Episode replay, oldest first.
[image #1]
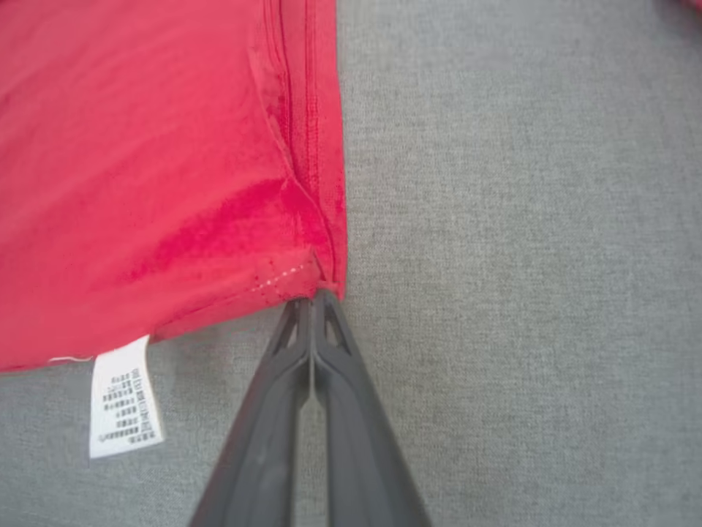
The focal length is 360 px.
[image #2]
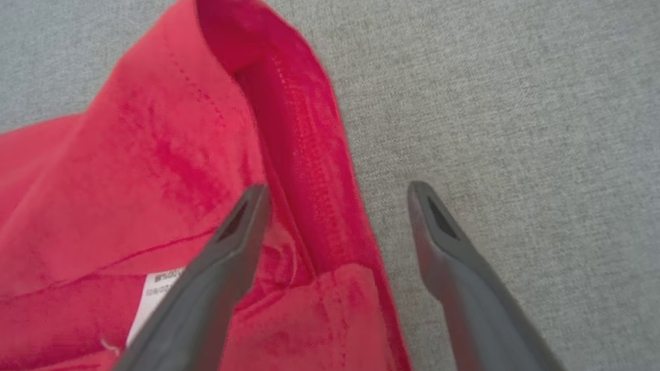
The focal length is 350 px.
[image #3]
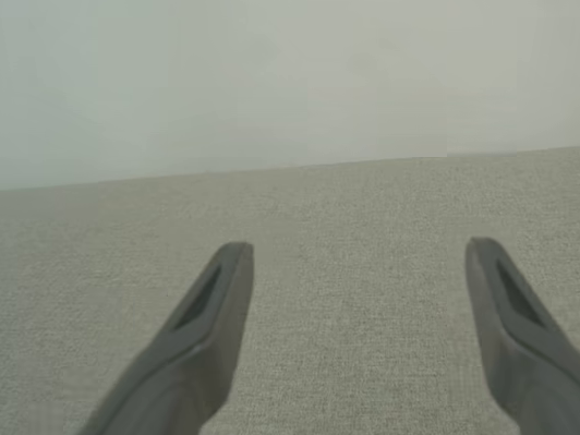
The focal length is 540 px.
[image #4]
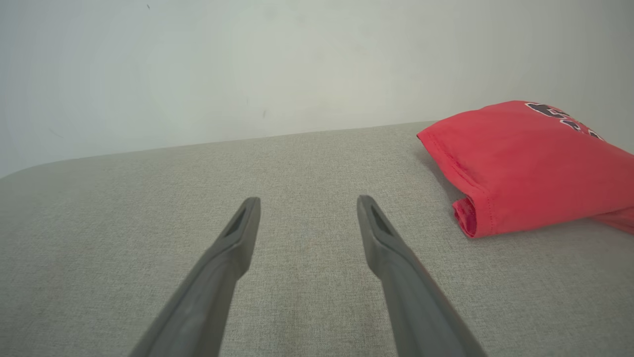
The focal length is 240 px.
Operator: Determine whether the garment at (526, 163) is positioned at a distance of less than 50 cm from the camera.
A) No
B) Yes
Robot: B
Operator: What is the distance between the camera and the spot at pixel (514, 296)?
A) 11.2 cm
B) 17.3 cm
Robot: B
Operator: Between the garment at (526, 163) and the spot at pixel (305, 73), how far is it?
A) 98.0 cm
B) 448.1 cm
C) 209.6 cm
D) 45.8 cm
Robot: D
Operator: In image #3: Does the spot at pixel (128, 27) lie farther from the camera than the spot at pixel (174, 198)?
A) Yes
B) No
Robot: A
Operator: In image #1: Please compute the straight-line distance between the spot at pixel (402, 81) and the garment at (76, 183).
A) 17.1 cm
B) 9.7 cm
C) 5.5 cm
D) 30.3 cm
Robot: A
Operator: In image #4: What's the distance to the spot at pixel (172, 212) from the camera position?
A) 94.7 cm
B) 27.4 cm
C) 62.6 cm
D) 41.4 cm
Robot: B
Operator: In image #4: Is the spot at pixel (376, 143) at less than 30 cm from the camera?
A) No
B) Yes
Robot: A
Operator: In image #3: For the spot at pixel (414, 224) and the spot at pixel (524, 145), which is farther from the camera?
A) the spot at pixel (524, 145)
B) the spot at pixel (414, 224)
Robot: A
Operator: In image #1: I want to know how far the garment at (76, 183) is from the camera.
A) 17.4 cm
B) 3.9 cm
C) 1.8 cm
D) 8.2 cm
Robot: A
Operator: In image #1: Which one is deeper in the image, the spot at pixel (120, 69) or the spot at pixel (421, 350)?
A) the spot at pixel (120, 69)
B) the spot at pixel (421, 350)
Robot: A
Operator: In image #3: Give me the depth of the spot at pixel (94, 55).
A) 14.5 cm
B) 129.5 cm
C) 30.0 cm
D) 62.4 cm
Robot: D
